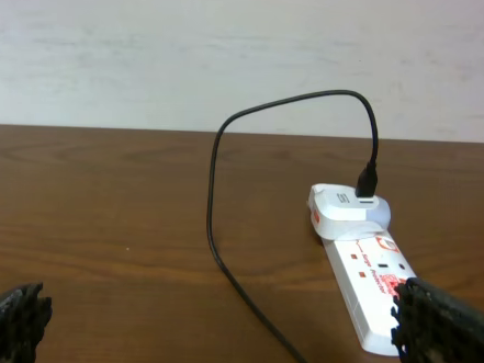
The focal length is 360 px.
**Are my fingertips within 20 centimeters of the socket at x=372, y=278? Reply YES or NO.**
NO

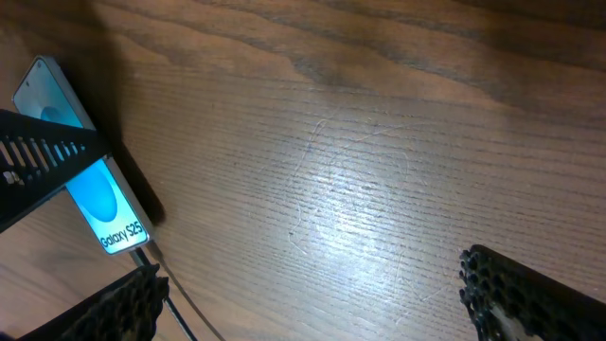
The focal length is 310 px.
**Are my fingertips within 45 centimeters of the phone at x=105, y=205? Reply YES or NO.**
YES

